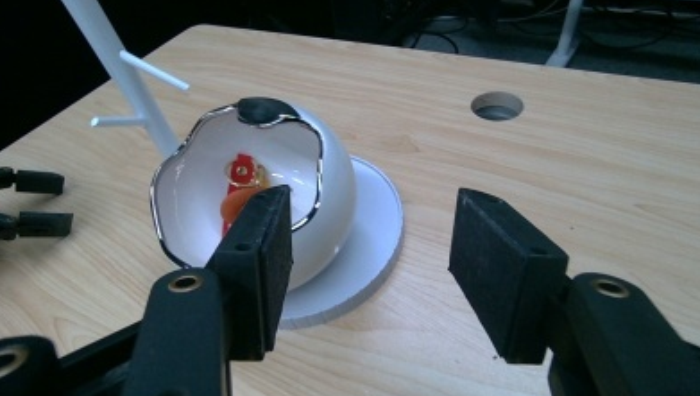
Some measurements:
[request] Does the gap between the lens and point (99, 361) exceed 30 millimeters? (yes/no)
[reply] yes
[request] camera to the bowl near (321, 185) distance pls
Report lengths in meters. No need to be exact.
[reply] 0.21 meters
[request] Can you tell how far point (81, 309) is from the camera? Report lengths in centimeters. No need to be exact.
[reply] 30 centimeters
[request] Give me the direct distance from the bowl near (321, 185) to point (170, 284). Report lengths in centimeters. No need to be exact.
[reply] 15 centimeters
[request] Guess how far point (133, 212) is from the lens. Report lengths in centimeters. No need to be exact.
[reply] 37 centimeters
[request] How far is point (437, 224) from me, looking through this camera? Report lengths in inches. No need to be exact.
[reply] 12 inches
